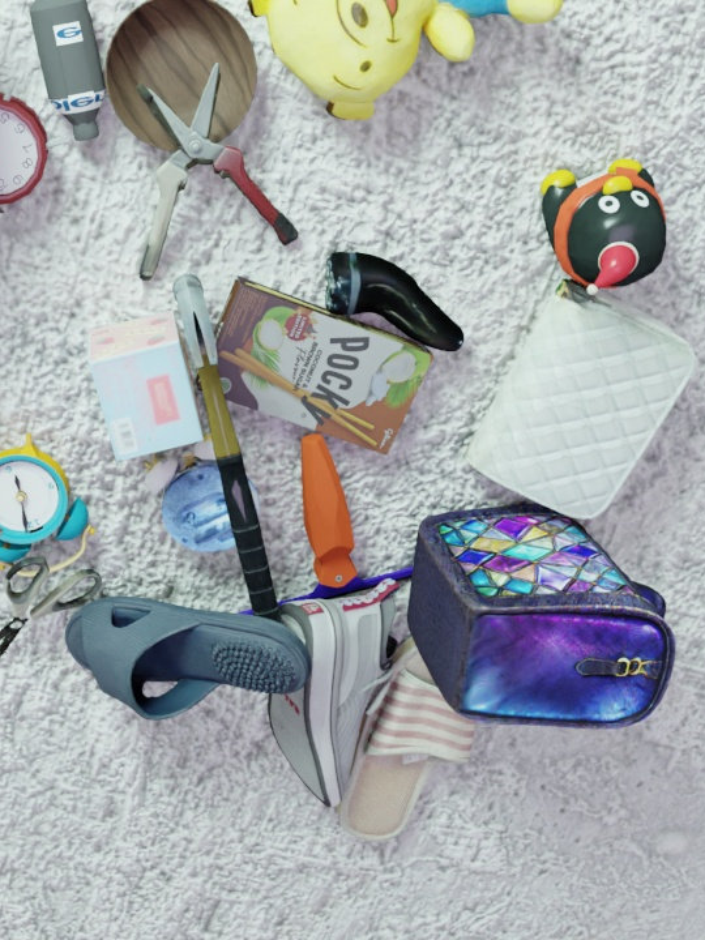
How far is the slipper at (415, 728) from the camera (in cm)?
123.4
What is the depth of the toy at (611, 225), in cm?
100.1
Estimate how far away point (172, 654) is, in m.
1.04
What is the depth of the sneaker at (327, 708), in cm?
118.4
